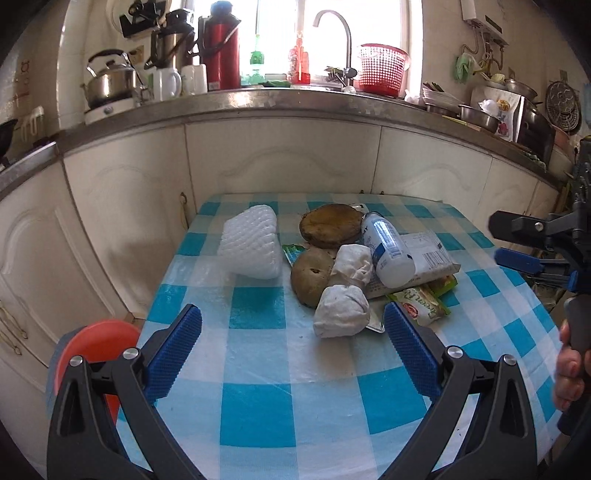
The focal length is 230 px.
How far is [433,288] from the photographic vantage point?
236mm

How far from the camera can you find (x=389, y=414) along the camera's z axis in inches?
5.14

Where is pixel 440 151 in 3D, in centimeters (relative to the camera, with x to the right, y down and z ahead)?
(36.1, -21.9, 43.5)

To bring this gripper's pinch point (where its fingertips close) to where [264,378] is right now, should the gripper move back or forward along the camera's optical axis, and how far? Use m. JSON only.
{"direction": "forward", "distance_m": 0.032}

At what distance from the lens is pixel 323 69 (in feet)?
2.490

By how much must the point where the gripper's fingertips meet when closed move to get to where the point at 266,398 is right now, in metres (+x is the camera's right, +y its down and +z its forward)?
(-0.020, 0.089, 0.016)

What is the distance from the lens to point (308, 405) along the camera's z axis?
0.468 ft

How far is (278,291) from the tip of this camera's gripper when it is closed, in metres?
0.119

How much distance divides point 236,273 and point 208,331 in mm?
73

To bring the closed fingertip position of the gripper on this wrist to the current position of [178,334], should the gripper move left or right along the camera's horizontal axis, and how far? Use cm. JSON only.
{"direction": "left", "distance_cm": 5.0}

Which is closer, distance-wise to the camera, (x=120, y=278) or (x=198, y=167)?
(x=198, y=167)

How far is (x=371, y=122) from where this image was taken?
0.400 m

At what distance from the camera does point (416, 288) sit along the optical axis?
217mm

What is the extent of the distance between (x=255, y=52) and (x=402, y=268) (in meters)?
0.966

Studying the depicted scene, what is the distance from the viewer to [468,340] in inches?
7.04

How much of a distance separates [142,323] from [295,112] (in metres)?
0.930

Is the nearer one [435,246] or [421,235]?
[435,246]

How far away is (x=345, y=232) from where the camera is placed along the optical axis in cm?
28.6

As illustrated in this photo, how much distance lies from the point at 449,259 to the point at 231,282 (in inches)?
10.46

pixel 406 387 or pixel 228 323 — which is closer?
pixel 406 387

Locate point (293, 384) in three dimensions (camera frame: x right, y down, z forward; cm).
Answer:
(0.1, 11.7, 15.8)

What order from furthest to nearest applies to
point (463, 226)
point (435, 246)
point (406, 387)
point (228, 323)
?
point (463, 226)
point (435, 246)
point (228, 323)
point (406, 387)

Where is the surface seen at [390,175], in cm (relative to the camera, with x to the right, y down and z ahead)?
(22.8, -15.2, 47.2)

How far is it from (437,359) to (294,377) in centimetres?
13.3

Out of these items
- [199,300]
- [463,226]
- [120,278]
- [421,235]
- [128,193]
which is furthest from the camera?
[120,278]

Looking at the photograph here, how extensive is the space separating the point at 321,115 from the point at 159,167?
35.7 cm

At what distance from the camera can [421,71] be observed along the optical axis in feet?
2.289
